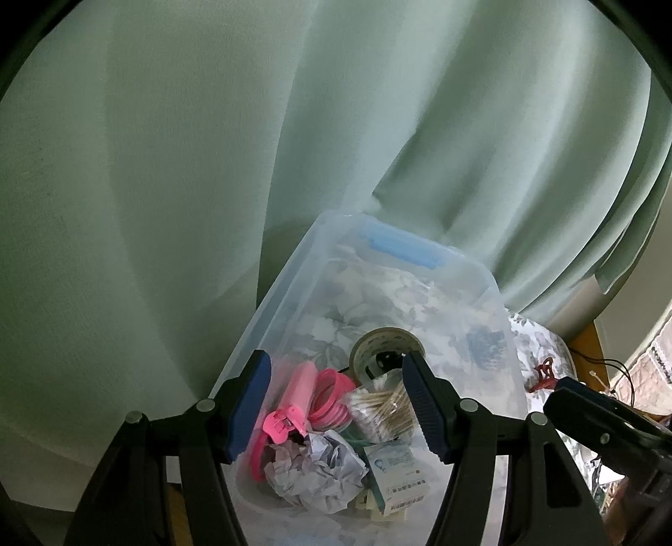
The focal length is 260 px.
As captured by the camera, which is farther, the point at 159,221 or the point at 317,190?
the point at 317,190

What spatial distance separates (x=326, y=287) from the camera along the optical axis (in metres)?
0.424

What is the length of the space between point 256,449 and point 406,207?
0.412 metres

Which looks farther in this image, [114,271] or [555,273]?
[555,273]

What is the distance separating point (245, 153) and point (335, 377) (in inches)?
8.63

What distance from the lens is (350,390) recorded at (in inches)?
9.54

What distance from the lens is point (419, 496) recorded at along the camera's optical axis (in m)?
0.166

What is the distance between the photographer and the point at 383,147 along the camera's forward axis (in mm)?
321

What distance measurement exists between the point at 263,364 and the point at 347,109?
11.45 inches

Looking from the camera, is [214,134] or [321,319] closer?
[214,134]

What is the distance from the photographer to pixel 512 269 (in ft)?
1.347

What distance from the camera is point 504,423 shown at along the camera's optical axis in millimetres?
66

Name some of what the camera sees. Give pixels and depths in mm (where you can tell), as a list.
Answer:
- tape roll [387, 342]: 308 mm
- clear plastic container [294, 290]
- small box [395, 479]: 184 mm

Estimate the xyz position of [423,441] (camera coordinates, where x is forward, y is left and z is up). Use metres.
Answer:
(0.268, -0.111, -0.192)

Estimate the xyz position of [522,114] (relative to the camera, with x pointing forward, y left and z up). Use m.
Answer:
(0.219, -0.257, 0.238)

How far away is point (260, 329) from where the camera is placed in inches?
6.28

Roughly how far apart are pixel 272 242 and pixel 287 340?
0.159 m

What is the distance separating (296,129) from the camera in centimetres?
27.3
